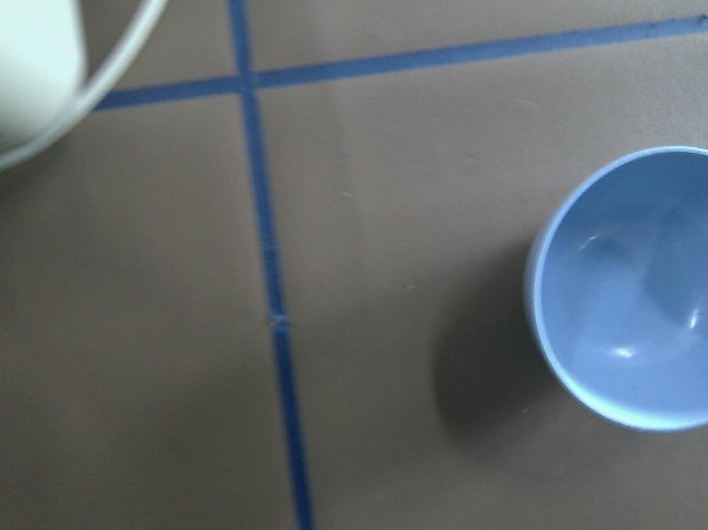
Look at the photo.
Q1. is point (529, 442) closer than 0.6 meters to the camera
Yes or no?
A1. Yes

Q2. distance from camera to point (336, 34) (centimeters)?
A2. 29 centimeters

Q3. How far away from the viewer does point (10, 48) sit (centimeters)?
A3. 20 centimeters

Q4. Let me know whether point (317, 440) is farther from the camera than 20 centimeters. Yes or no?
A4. Yes

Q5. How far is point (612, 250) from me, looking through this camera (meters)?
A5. 0.30 meters

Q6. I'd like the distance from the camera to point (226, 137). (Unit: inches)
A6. 11 inches

